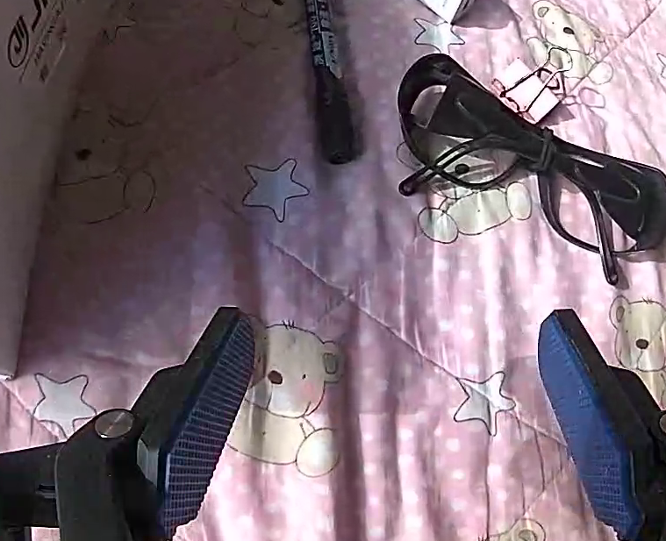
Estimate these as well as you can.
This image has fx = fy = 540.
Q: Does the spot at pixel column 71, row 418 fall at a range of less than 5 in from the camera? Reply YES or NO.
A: NO
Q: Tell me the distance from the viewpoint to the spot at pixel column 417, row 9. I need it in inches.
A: The spot at pixel column 417, row 9 sits about 10.6 in away.
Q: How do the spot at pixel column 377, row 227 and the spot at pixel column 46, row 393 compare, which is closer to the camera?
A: The spot at pixel column 46, row 393.
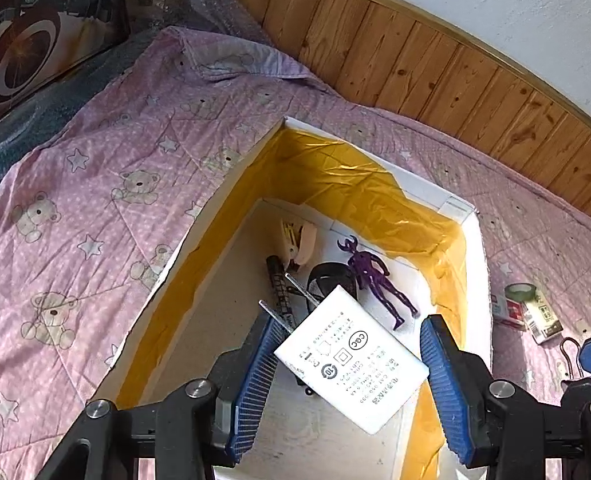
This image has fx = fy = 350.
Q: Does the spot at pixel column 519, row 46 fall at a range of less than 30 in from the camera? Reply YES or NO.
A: YES
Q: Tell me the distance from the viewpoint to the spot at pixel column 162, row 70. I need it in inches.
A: The spot at pixel column 162, row 70 sits about 20.8 in away.
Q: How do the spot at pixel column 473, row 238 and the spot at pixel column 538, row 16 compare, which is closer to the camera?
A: The spot at pixel column 473, row 238.
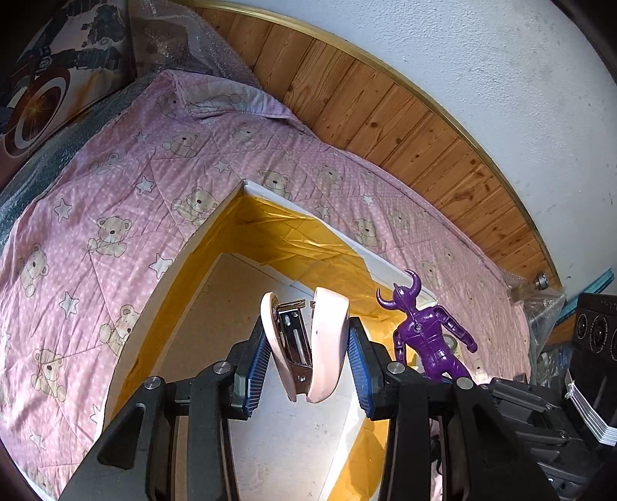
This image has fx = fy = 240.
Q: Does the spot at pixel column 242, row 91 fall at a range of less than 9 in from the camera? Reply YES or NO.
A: NO
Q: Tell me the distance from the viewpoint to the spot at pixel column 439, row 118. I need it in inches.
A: The spot at pixel column 439, row 118 sits about 14.8 in away.
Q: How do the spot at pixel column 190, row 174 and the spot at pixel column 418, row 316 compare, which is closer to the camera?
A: The spot at pixel column 418, row 316.
